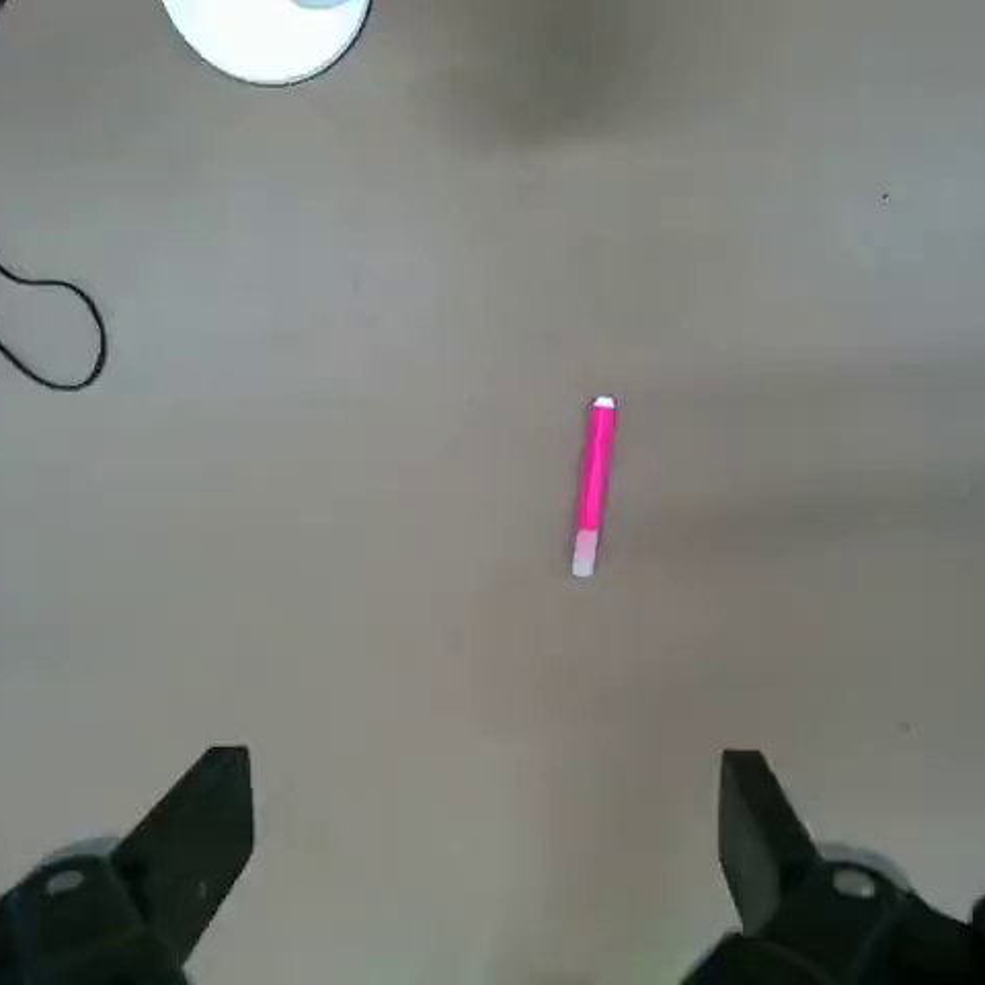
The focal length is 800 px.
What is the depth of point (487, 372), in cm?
57.0
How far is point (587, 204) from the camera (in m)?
0.548
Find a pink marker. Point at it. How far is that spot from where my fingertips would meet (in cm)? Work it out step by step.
Where the fingertips would meet: at (490, 762), depth ≈ 15.6 cm
Pink marker: at (604, 409), depth ≈ 56.6 cm
Ahead = object depth - fingertip depth = 56.6 - 15.6 = 41.0 cm
Right of the fingertips ≈ 5.9 cm
Down from the fingertips ≈ -11.8 cm
Distance = √(ahead² + right² + down²) = √(41.0² + 5.9² + (-11.8)²) = 43.1 cm
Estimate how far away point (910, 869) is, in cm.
65.5
